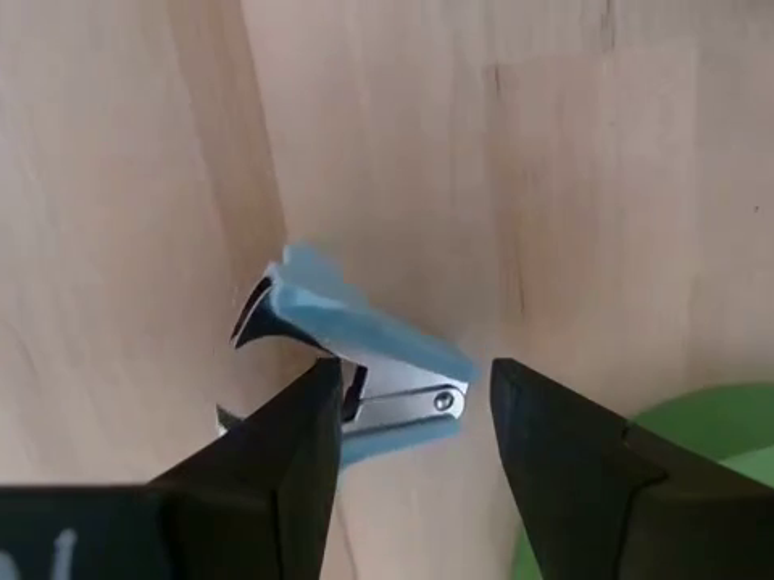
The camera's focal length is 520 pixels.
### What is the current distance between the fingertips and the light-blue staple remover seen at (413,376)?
about 9 millimeters

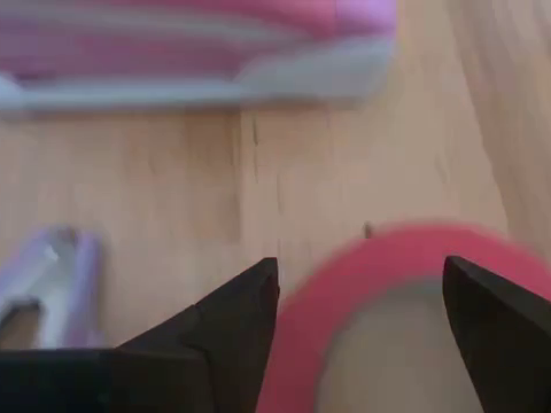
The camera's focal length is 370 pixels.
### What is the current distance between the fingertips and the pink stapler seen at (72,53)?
about 131 millimeters

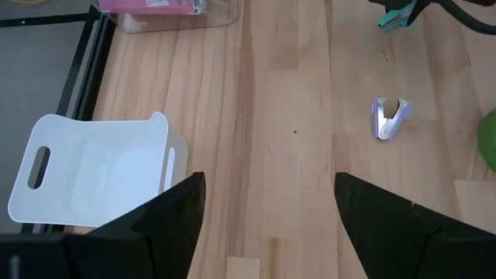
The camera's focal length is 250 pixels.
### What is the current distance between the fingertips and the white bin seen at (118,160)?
about 347 millimeters

